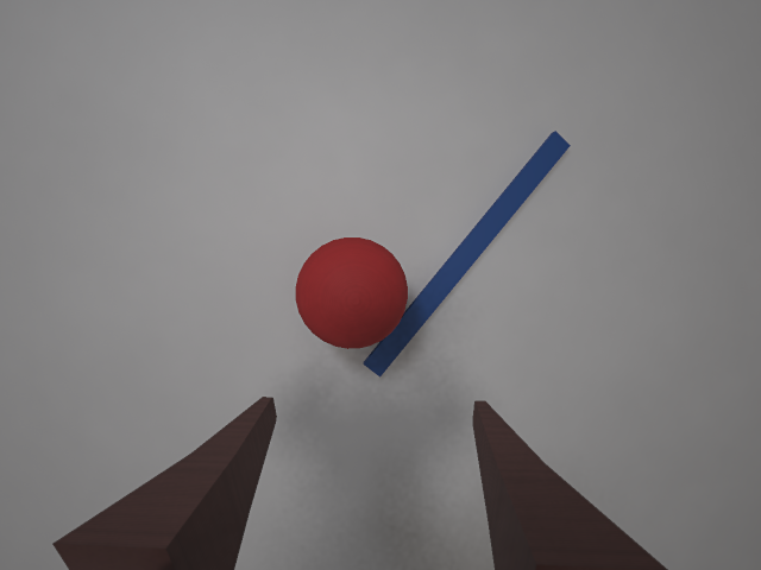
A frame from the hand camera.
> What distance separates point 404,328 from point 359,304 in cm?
Roughly 8 cm.
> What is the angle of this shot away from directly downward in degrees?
Roughly 10°.
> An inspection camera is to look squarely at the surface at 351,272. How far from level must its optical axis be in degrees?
Roughly 64°.
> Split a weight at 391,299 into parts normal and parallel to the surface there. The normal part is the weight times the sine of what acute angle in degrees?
Roughly 52°.
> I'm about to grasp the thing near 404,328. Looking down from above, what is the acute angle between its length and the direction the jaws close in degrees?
Roughly 50°.
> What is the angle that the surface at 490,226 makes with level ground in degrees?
Roughly 0°.
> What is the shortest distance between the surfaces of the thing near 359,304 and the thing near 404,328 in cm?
Roughly 2 cm.
